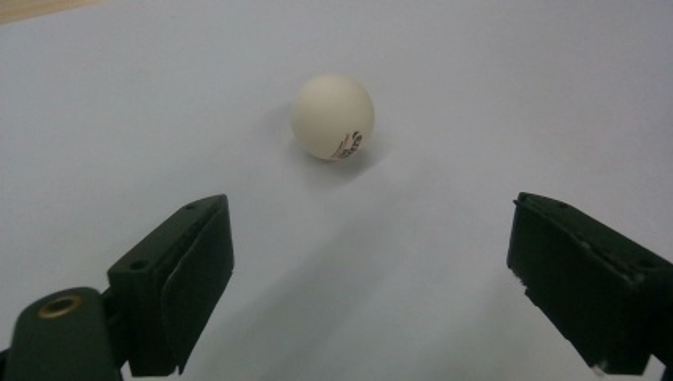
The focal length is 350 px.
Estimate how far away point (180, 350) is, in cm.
7.0
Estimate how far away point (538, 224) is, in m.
0.069
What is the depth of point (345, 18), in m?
0.248
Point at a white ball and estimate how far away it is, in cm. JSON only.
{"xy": [332, 107], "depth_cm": 14.9}
